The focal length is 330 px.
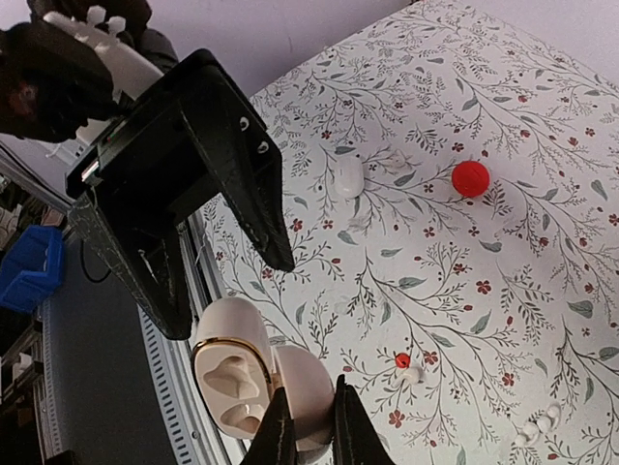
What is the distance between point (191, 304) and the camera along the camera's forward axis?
0.461 m

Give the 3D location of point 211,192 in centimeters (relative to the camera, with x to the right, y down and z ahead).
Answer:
(-5.5, -2.1, 17.5)

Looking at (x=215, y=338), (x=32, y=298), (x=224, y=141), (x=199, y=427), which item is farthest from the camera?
(x=32, y=298)

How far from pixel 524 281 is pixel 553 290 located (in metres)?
0.037

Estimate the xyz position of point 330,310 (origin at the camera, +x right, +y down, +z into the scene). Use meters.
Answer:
(0.023, 0.094, 0.381)

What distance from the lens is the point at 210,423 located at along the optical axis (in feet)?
1.191

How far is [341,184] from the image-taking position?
433 mm

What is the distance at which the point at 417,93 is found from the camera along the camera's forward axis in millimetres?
487

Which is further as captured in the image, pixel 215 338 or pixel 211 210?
pixel 211 210

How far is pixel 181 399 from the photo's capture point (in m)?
0.393

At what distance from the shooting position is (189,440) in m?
0.360

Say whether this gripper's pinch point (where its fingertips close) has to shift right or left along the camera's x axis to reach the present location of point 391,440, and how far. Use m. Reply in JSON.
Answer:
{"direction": "right", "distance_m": 0.082}

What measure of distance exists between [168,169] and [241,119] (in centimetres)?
4.7

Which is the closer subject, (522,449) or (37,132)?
(37,132)

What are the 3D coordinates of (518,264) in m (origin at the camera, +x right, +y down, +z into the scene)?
(0.233, 0.039, 0.318)

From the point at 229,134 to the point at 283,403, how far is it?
0.094m

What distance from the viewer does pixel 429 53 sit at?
0.522 metres

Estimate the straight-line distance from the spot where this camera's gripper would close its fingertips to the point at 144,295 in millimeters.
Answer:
78

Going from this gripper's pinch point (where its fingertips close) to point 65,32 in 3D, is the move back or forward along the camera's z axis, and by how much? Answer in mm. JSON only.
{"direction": "back", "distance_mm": 21}

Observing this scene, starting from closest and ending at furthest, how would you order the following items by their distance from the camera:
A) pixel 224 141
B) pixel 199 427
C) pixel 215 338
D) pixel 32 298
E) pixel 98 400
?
pixel 215 338
pixel 224 141
pixel 199 427
pixel 98 400
pixel 32 298

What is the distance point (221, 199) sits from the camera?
1.759 feet

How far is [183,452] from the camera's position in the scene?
35.4 cm

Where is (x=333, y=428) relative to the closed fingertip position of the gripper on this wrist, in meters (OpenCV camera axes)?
(0.004, -0.003, -0.021)

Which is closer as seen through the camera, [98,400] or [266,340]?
[266,340]

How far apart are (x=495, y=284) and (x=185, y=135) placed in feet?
1.094

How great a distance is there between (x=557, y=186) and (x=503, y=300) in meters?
0.169
